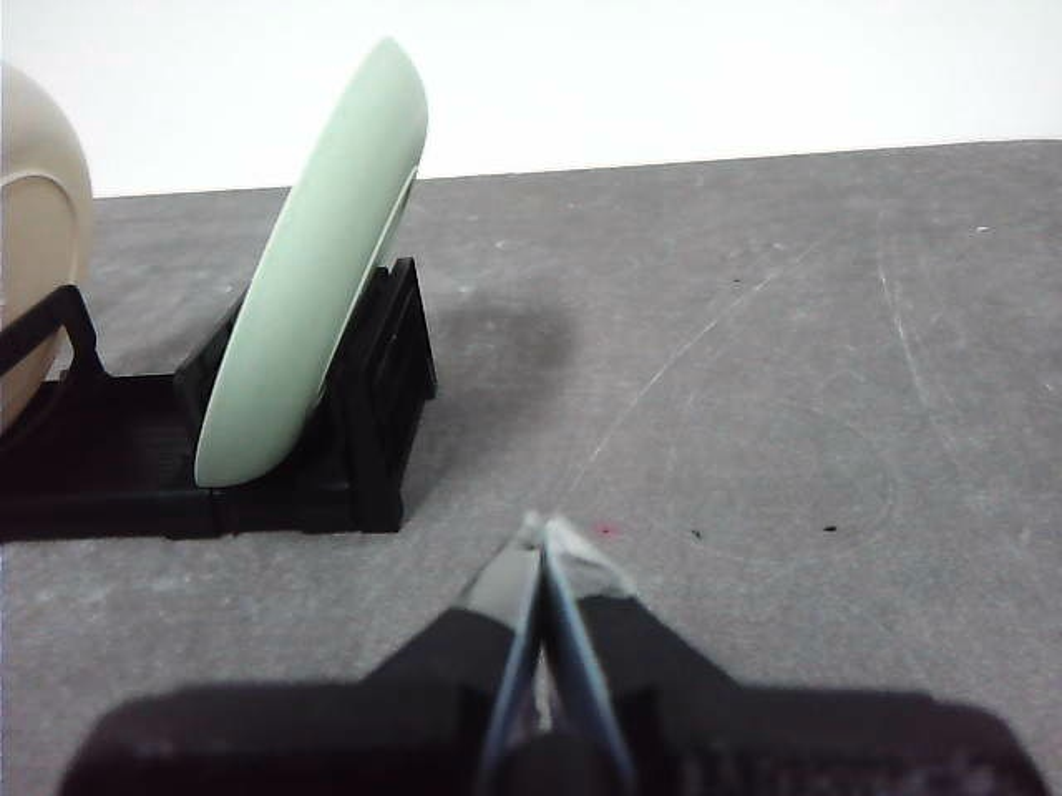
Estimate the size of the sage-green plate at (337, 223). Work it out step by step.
True size ≈ 16.7 cm
Edge pixels: (219, 484), (409, 61)
Size in the image = sqrt((409 - 219)^2 + (484 - 61)^2) = 464 px
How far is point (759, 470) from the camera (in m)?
0.331
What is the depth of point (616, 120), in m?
0.699
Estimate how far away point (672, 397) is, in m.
0.385
